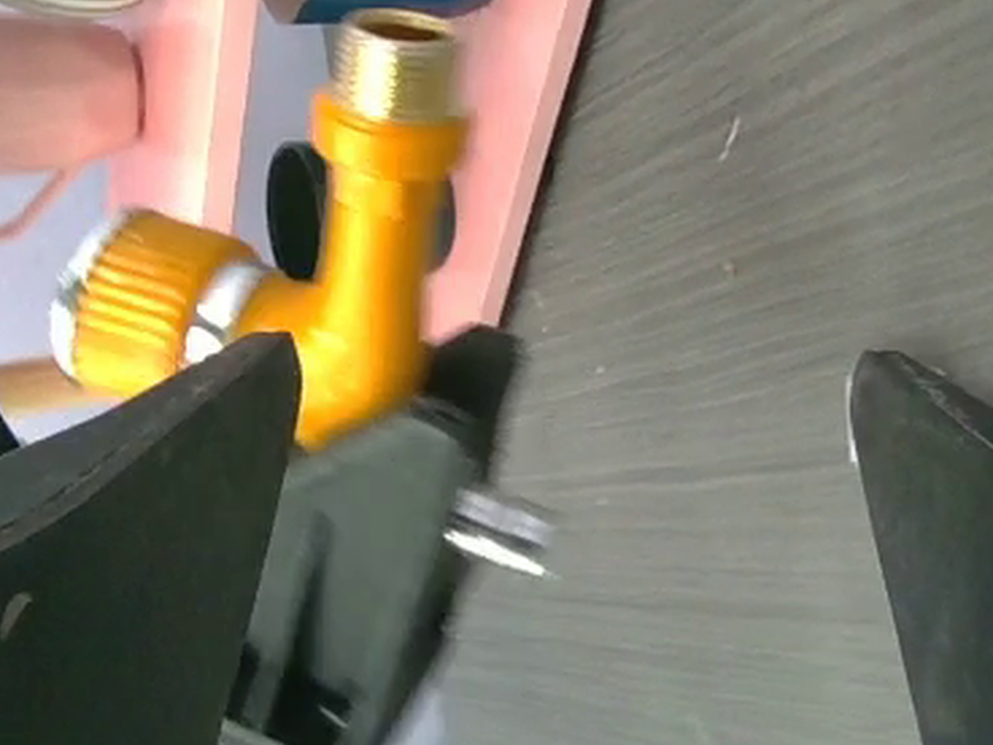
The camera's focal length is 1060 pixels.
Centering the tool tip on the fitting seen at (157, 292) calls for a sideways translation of 8 cm left.
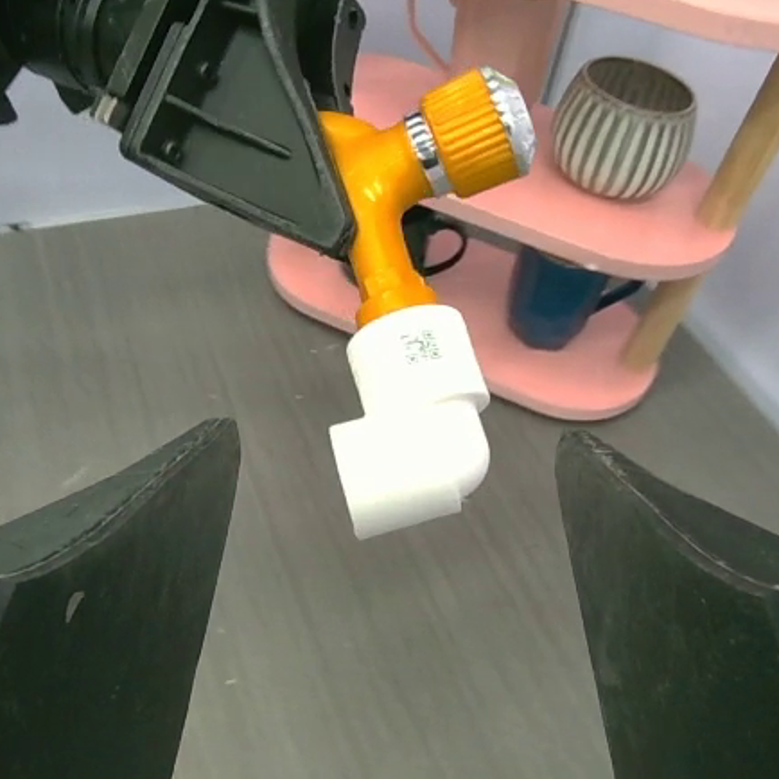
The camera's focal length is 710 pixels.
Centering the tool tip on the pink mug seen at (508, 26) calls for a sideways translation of 7 cm right.
